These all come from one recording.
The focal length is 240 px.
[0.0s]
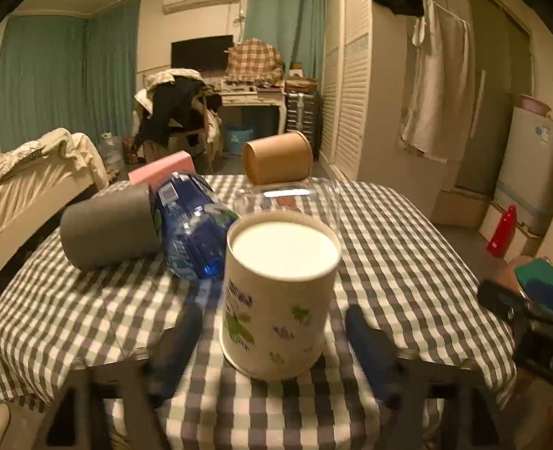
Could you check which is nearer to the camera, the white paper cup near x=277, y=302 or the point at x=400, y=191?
Going with the white paper cup near x=277, y=302.

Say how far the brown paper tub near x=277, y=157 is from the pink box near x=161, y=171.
approx 0.17m

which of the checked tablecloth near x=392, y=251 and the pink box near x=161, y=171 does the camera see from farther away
I'd go with the pink box.

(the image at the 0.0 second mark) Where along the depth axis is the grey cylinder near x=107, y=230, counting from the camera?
0.17m from the camera.

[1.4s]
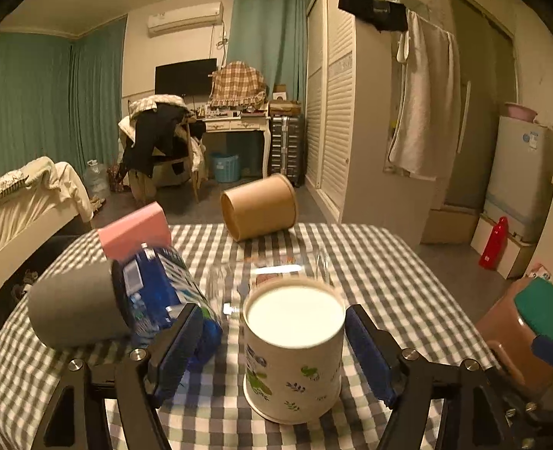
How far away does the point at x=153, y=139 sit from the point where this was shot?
Maybe 1.30m.

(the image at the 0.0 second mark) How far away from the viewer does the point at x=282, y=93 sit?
Roughly 1.96m.

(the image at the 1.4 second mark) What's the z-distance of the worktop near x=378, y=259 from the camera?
It's about 0.30m away.

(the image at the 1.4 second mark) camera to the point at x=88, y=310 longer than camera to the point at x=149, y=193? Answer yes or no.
No

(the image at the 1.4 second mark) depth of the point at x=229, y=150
2.48m.

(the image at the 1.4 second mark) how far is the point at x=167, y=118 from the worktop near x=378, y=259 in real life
About 1.50m apart.

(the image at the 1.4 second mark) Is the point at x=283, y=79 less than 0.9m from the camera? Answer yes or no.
No

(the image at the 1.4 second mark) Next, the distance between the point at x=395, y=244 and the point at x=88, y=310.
I get 0.40m.

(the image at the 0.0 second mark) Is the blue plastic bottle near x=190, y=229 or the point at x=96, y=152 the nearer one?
The blue plastic bottle near x=190, y=229, by the look of it.

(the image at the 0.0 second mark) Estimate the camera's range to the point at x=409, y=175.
That's 1.20m.

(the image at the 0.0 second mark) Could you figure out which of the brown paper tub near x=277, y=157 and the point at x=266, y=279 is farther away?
That would be the brown paper tub near x=277, y=157.

